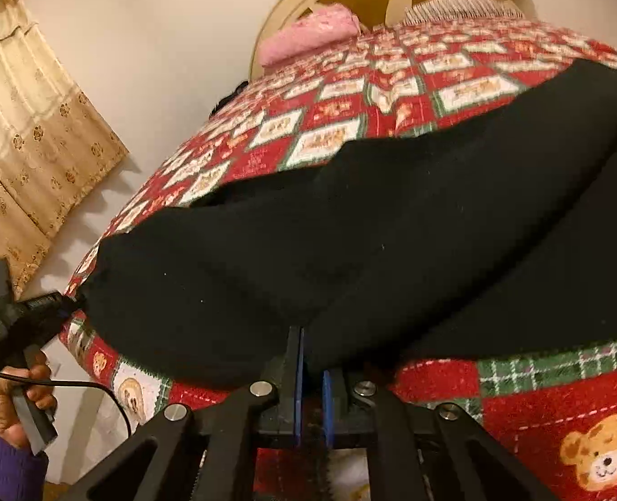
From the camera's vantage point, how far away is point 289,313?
13.1 cm

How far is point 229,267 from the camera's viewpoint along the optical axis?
16.8 cm

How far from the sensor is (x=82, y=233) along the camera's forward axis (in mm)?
1093

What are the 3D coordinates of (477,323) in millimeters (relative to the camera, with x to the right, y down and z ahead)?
(62, 26, 86)

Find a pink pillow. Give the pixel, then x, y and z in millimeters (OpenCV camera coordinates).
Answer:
(306, 36), at (-12, -1085, 1098)

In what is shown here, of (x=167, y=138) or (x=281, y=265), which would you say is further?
(x=167, y=138)

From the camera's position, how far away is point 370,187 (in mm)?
153

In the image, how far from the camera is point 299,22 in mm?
1153

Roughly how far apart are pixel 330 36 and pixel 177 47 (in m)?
1.329

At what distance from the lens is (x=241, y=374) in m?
0.117

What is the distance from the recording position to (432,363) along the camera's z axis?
88mm

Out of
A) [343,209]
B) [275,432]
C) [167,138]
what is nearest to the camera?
[275,432]

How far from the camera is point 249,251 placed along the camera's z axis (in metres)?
0.168

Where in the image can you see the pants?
[396,244]

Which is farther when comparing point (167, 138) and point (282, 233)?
point (167, 138)

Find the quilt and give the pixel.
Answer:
[577, 401]

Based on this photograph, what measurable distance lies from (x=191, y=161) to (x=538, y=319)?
23.35 inches

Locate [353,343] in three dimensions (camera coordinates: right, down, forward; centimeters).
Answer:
(1.6, 3.2, 9.1)

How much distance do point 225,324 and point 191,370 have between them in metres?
0.034

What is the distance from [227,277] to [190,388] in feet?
0.233
